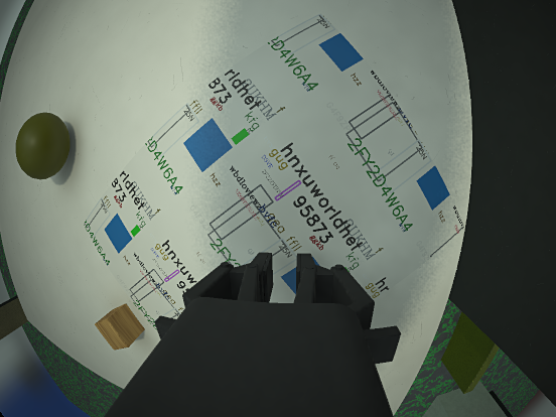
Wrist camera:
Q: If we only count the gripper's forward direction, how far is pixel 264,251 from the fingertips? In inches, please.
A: 0.8 inches ahead.
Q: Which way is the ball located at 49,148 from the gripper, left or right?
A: Left, no doubt.
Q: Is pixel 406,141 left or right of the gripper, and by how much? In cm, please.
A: 8.7 centimetres right, approximately.
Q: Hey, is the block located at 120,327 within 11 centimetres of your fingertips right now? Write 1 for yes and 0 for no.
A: 0
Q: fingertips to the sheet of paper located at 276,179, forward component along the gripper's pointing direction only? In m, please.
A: Something like 0.019 metres.
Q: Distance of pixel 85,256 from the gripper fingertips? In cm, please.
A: Around 22.7 centimetres, I'd say.
